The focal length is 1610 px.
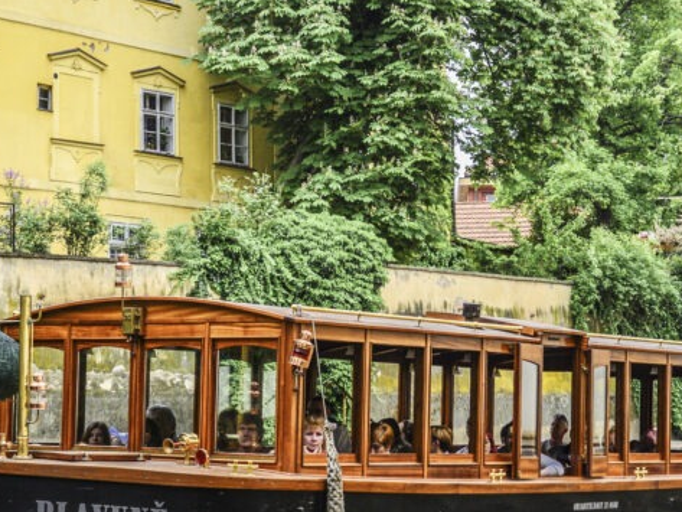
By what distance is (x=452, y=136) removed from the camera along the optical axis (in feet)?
107

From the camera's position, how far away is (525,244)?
3549 cm

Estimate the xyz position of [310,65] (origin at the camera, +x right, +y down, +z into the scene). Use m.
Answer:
(-0.56, -3.58, 30.44)

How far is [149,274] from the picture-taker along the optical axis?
2638cm

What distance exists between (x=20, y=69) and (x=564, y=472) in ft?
55.0

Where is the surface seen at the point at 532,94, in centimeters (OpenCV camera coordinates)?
(392, -330, 3286)

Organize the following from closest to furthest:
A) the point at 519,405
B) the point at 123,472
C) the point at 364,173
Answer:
the point at 123,472, the point at 519,405, the point at 364,173

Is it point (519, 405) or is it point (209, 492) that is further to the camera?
point (519, 405)

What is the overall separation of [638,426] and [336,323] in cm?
639

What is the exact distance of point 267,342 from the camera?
13.8m

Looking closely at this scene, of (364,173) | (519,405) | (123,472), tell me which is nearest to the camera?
(123,472)

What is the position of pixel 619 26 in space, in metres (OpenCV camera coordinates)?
(7.38, -6.08, 42.51)

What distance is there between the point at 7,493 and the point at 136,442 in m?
1.76

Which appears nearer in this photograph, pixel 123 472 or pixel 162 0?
pixel 123 472

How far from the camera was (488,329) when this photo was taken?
631 inches

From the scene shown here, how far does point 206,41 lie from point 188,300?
65.3 ft

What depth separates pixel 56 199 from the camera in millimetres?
28247

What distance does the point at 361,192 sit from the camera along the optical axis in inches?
1208

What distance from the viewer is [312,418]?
45.8ft

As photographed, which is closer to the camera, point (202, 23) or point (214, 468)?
point (214, 468)

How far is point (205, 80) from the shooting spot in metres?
34.0

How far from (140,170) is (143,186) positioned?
323 millimetres

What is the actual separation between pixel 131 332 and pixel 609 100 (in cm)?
2318
